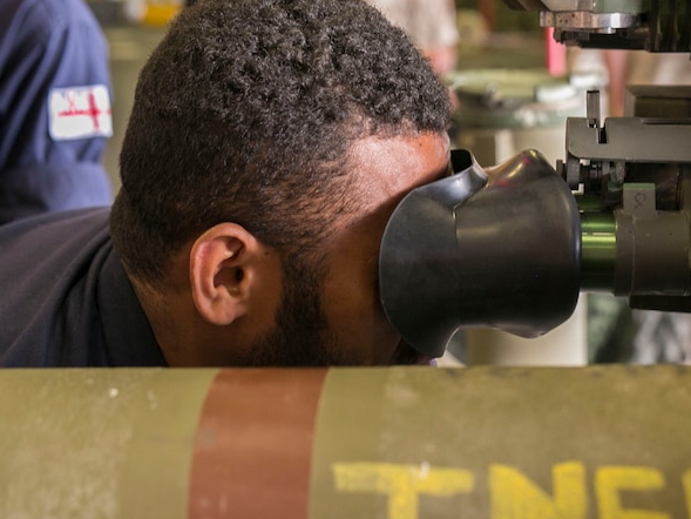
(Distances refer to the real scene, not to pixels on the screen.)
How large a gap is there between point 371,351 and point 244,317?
116 millimetres

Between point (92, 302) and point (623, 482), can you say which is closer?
point (623, 482)

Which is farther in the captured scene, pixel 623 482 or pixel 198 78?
pixel 198 78

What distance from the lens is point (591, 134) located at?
1.00 metres

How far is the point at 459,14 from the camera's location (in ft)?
26.6

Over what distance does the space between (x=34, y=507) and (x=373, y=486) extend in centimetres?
20

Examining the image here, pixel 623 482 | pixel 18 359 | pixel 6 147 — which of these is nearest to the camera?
pixel 623 482

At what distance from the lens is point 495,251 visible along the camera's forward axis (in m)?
0.89

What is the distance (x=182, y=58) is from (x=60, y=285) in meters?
0.27

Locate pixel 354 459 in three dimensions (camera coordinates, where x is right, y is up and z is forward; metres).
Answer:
(0.01, -0.12, 0.67)

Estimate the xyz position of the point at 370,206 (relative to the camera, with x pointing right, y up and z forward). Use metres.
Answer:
(0.02, 0.04, 0.97)

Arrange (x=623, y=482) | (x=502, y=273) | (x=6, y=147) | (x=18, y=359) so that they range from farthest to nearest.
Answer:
(x=6, y=147) → (x=18, y=359) → (x=502, y=273) → (x=623, y=482)

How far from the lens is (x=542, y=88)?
76.3 inches

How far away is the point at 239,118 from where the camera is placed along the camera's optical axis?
0.98 meters

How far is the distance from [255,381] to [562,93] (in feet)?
4.33

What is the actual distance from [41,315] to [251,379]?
420 mm

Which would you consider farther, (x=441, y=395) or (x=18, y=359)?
(x=18, y=359)

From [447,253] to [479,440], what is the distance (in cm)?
25

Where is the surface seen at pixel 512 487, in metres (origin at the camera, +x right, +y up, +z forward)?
(0.09, -0.13, 0.65)

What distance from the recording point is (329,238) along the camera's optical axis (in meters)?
0.96

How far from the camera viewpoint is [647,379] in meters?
0.70

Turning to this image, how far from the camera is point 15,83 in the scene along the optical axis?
5.40ft

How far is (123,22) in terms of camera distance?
19.0 feet
